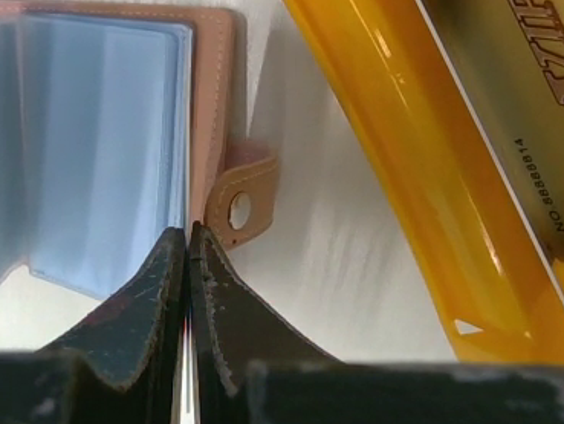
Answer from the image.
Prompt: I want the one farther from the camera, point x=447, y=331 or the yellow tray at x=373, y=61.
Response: point x=447, y=331

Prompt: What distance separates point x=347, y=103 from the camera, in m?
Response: 0.139 m

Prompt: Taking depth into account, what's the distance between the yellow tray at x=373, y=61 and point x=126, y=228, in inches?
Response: 4.0 in

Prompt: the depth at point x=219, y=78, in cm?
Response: 17.1 cm

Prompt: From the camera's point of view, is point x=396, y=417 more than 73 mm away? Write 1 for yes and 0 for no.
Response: 0

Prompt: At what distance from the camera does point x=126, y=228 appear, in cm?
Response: 19.1 cm

